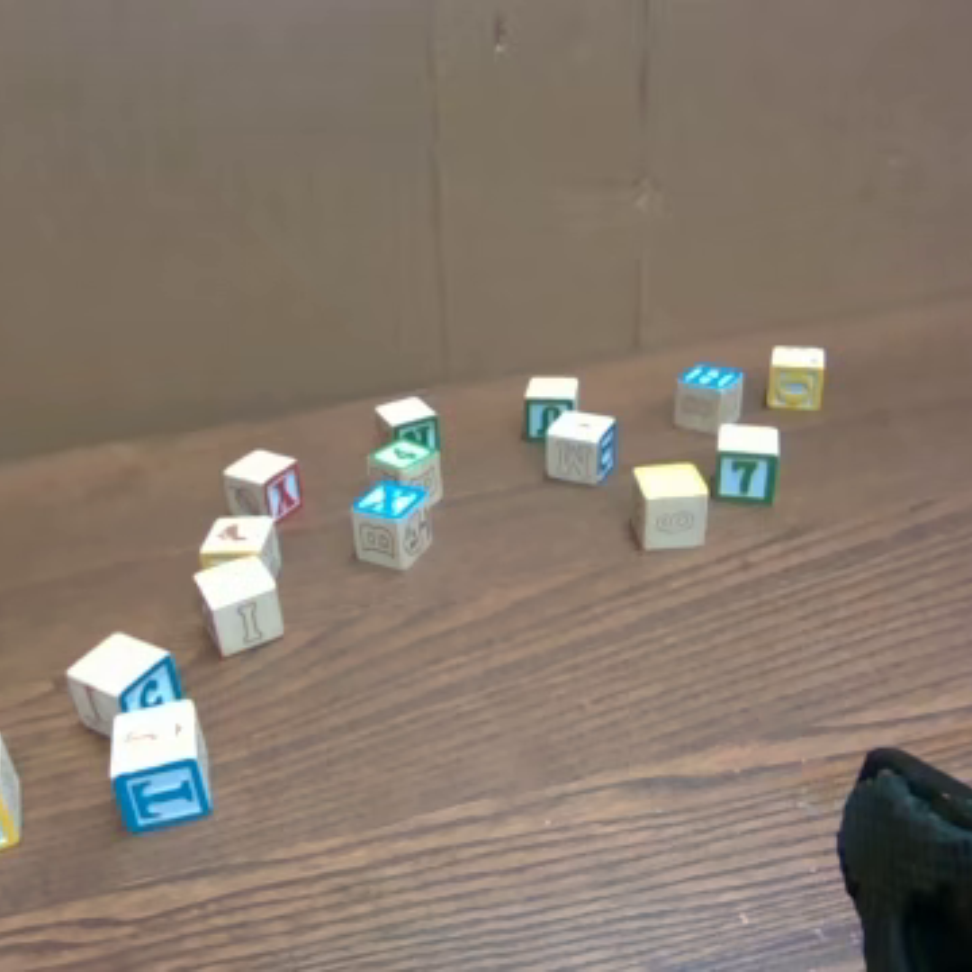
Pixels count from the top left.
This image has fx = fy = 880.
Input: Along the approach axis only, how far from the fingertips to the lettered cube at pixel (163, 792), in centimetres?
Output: 15.6 cm
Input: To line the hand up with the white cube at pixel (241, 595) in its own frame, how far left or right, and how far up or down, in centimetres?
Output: left by 5.7 cm, down by 13.9 cm
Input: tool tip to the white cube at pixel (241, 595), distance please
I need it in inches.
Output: 11.6 in
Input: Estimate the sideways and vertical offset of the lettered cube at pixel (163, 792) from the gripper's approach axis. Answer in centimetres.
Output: left by 7.3 cm, down by 15.7 cm
